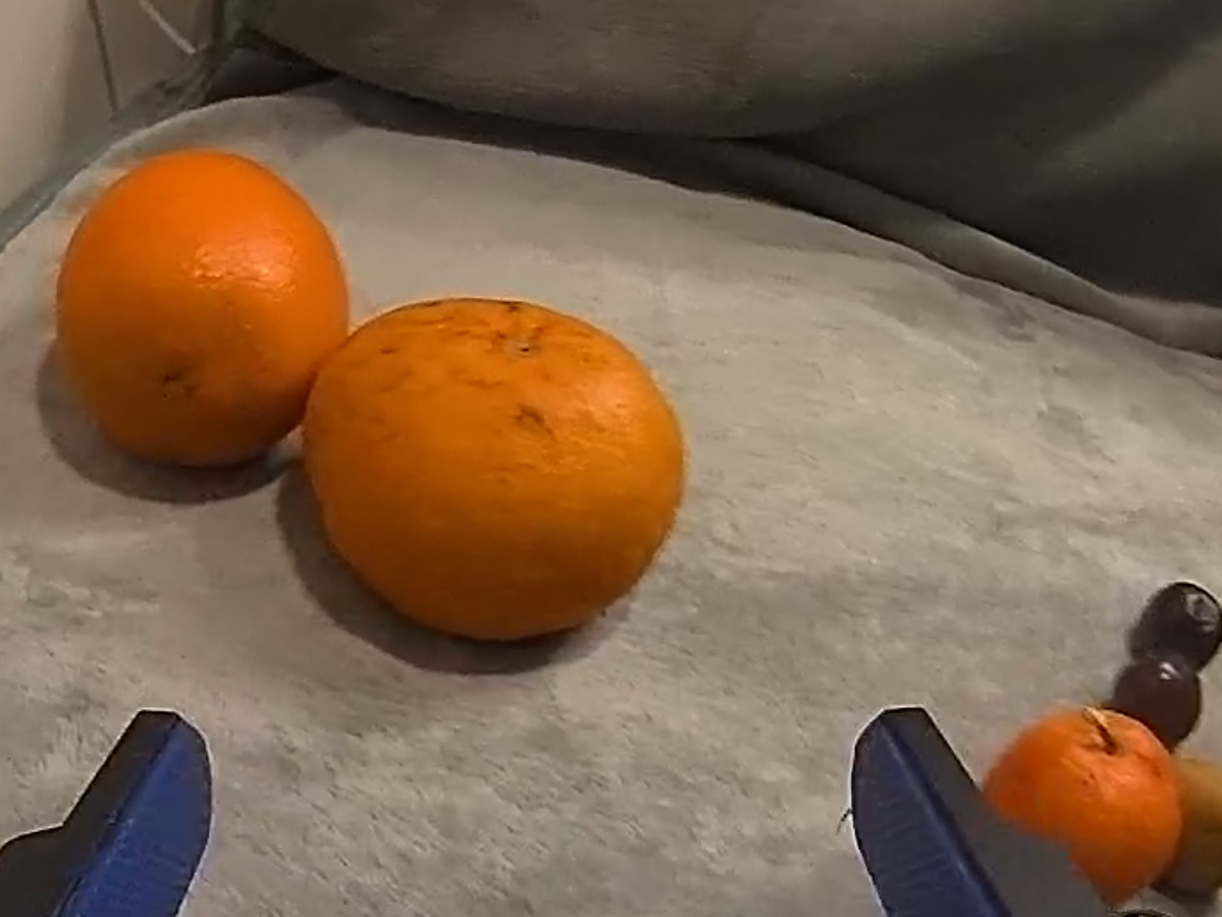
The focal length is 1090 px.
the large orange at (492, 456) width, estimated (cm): 7.0
